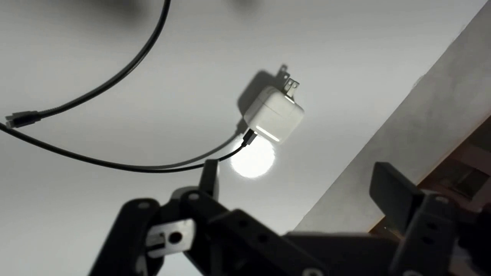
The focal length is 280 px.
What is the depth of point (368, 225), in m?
0.408
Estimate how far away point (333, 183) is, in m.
0.358
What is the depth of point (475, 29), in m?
0.309
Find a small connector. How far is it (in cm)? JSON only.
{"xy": [249, 136], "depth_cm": 28.2}
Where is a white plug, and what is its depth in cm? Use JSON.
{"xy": [273, 116], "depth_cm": 26.8}
